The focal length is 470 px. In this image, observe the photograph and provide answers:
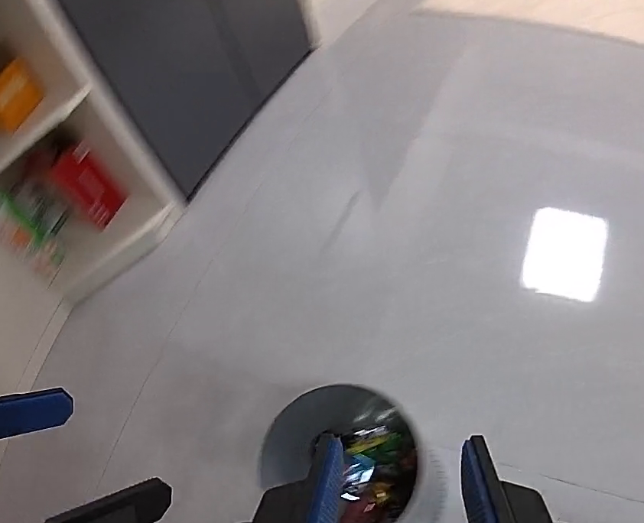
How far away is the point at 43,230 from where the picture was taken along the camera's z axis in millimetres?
1249

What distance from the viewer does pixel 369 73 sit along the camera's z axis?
1475mm

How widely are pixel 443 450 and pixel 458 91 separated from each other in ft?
3.389

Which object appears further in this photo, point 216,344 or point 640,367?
point 216,344

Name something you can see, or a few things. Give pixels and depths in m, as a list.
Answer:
- bin (355, 470): 0.691 m

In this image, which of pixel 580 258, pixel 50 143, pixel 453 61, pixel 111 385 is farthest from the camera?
pixel 453 61

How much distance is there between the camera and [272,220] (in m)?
1.164

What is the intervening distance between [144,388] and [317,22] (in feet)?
4.948

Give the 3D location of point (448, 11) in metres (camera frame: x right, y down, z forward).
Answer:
(0.456, -1.023, 1.659)

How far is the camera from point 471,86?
1314mm

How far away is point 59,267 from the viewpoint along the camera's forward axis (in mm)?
1238

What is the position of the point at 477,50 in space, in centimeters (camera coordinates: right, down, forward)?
(49.4, -74.0, 143.4)

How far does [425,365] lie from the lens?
850 millimetres

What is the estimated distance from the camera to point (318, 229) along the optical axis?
3.631 ft

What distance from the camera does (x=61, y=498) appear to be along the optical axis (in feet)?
2.910

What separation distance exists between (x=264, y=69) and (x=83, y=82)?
653 millimetres

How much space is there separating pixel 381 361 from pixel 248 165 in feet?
2.369

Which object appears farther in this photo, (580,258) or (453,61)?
(453,61)
